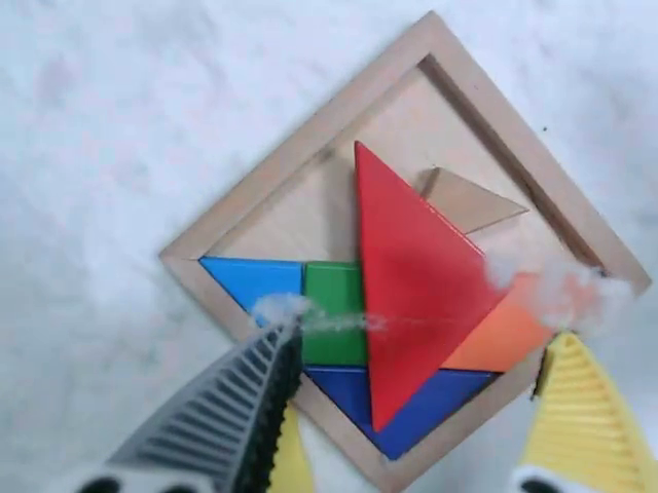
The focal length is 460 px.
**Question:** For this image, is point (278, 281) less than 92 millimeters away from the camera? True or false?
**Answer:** False

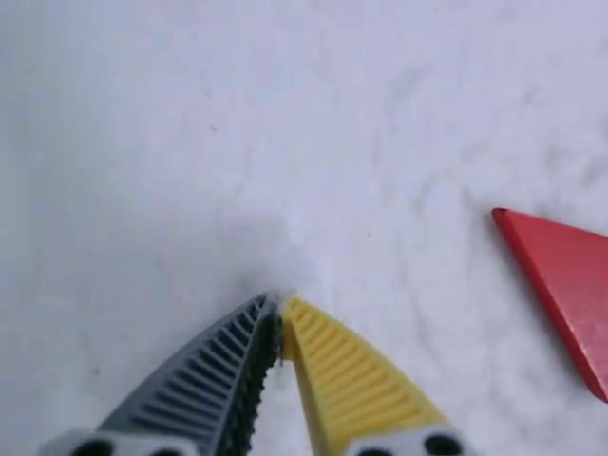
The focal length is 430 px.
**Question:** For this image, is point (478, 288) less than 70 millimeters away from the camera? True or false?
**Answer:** False

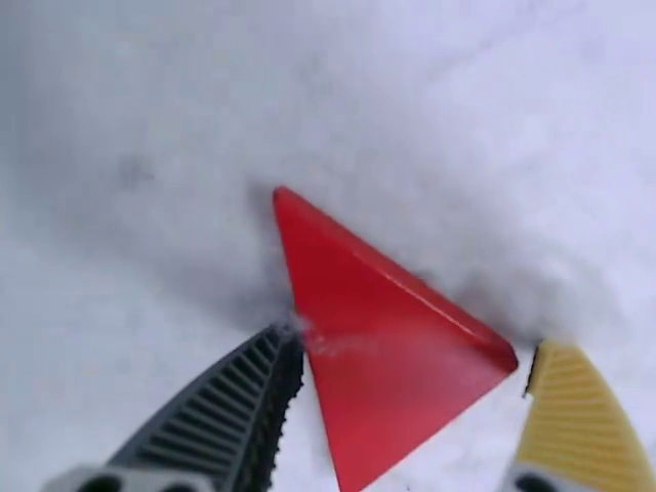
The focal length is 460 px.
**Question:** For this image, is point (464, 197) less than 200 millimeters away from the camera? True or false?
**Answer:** True

